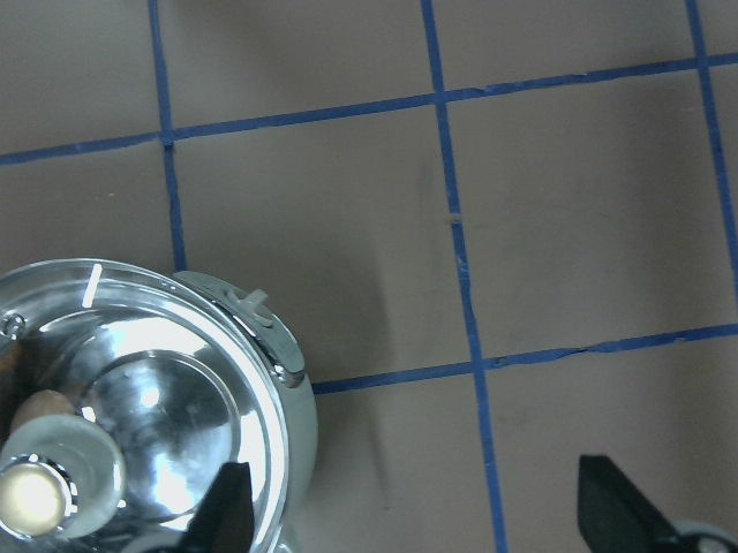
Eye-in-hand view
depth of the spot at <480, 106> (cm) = 46.6
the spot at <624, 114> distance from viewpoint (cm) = 46.5
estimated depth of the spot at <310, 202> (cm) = 46.2
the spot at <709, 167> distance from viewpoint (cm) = 46.3
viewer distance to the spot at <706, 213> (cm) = 46.2
